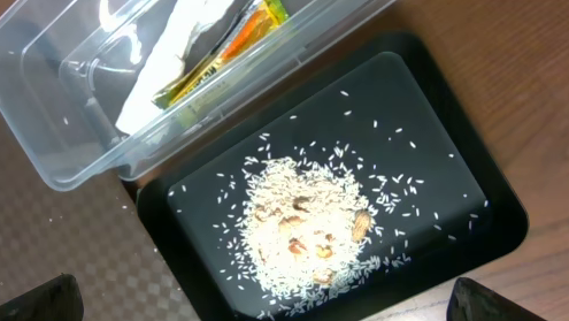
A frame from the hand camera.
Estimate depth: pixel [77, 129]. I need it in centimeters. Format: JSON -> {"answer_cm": 32.0}
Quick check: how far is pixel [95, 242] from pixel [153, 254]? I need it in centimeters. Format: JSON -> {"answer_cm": 6.7}
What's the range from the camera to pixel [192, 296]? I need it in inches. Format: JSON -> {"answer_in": 13.3}
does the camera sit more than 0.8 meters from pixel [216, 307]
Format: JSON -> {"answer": false}
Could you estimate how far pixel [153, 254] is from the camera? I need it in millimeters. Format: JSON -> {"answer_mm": 365}
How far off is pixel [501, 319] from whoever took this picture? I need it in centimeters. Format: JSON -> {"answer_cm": 7.7}
